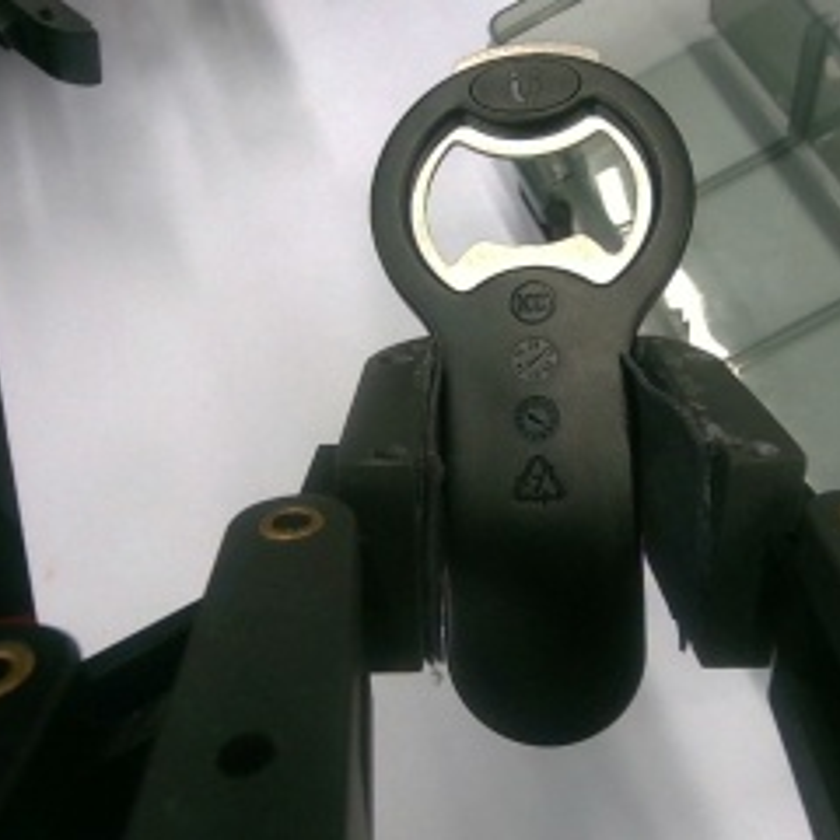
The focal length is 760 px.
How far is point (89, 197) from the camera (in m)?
0.269
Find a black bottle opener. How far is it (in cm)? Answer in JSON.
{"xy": [530, 309], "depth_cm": 9.4}
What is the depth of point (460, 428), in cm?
9.2
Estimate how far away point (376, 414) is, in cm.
8.6
